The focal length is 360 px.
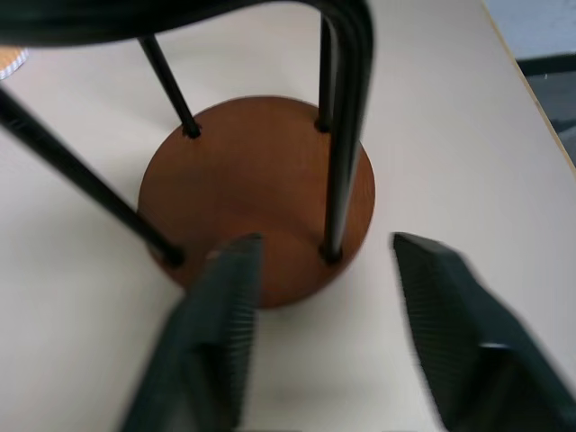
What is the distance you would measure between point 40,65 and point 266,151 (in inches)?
6.30

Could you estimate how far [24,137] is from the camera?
0.243 ft

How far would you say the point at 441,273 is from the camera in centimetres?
7.4

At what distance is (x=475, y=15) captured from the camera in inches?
8.41

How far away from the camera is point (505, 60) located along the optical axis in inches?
7.79

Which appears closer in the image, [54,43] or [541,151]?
[54,43]

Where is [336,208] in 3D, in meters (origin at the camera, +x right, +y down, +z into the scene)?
(0.014, -0.003, 0.106)

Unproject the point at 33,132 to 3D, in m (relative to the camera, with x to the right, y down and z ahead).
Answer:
(-0.055, -0.018, 0.075)

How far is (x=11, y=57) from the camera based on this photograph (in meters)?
0.213

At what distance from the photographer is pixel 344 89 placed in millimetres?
70

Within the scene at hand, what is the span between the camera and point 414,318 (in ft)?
0.284

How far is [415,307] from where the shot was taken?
0.281ft

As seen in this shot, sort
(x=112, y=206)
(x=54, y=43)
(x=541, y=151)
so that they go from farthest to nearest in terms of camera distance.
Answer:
(x=541, y=151), (x=112, y=206), (x=54, y=43)

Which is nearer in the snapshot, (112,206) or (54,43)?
(54,43)

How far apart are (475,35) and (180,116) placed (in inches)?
6.98

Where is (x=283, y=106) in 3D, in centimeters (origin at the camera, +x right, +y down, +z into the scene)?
(-0.2, -5.6, 18.1)

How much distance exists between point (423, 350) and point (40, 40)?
0.296 ft

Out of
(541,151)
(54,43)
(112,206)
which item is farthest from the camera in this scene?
(541,151)

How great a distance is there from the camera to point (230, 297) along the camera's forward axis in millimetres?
70

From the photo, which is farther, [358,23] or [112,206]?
[112,206]

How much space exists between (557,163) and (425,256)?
0.443 feet

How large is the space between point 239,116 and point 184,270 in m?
0.084

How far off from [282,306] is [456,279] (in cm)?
7.0
